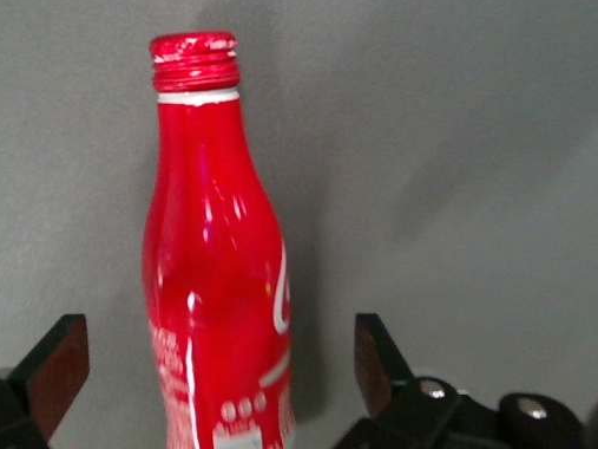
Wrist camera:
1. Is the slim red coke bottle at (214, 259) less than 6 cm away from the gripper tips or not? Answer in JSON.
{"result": true}
